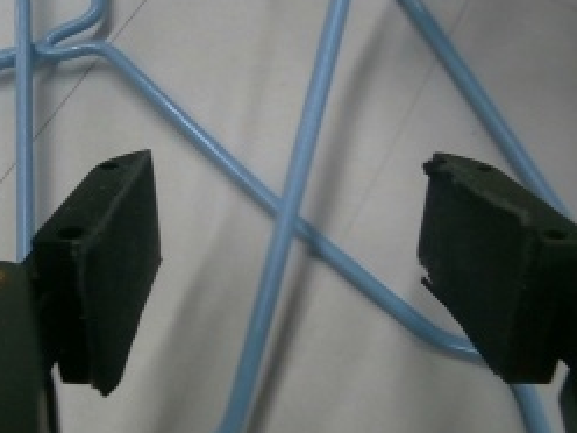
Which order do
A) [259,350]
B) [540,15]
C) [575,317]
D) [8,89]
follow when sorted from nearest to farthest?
1. [575,317]
2. [259,350]
3. [8,89]
4. [540,15]

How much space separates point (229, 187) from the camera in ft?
0.47

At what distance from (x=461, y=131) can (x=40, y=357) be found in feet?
0.44

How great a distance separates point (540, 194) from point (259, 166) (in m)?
0.08

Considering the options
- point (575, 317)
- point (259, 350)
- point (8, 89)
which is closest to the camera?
point (575, 317)

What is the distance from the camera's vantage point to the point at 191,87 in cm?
15.3

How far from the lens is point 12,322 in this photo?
6.3cm

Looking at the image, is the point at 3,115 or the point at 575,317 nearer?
the point at 575,317

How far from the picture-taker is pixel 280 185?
144mm

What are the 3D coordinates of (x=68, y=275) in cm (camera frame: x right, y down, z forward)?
(-3.3, 0.9, 7.4)

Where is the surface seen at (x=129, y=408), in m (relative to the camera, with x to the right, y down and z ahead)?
(-0.039, 0.047, 0.119)

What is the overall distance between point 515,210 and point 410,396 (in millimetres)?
63

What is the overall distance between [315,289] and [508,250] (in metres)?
0.06

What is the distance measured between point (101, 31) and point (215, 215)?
7.2cm

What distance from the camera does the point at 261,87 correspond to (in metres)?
0.15

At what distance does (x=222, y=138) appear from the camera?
0.485ft

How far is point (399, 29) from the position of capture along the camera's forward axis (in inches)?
6.59

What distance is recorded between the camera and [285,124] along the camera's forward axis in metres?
0.15

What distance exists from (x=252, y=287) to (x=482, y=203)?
2.52 inches

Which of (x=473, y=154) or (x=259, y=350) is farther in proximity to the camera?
(x=473, y=154)

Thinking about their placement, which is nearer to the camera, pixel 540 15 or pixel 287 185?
pixel 287 185

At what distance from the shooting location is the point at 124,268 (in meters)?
0.09

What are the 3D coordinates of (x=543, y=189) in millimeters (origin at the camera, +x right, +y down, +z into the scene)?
(72, -7, 149)
